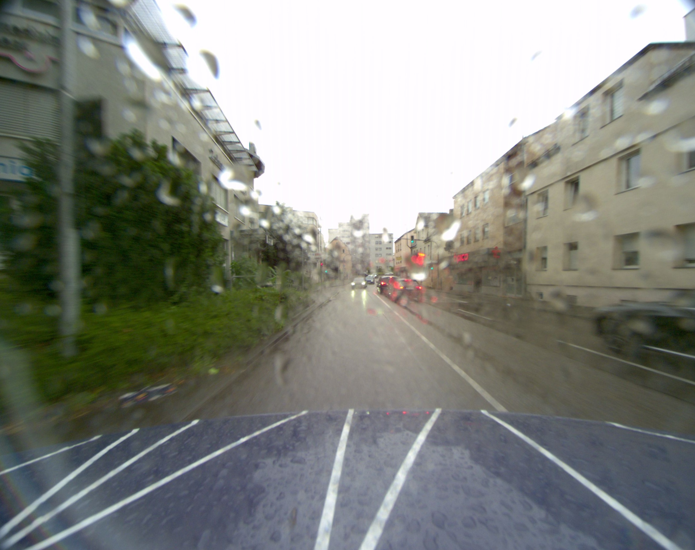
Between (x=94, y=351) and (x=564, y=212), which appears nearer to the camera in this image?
(x=94, y=351)

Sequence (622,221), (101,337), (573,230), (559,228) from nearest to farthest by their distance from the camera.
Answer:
(101,337) → (622,221) → (573,230) → (559,228)

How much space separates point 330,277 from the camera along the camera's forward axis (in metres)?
66.4

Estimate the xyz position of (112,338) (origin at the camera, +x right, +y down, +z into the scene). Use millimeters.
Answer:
(-3218, 866, 3590)

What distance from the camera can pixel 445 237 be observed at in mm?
33079

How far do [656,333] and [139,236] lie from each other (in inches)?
349

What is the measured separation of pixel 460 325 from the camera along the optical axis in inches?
332

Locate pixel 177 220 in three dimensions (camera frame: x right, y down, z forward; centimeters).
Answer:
(-326, -104, 506)

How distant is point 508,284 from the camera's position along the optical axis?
17.6 meters

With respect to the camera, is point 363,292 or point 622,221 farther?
point 363,292

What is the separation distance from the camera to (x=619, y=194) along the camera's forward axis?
980cm

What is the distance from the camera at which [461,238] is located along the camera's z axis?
25034mm

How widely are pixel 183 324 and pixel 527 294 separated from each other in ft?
54.3

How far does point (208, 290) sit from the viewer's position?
6.20 metres

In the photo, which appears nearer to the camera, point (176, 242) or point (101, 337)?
point (101, 337)

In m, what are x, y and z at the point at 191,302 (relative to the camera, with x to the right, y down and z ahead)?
(-3.20, 0.58, 5.39)

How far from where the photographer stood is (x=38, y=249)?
4.07 meters

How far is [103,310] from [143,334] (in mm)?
1079

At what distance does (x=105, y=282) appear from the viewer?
4.27m

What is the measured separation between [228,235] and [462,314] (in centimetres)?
1358

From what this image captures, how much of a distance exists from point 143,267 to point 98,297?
29.8 inches

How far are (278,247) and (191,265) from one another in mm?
24079

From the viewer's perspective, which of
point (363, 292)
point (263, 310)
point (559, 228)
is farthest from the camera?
point (363, 292)
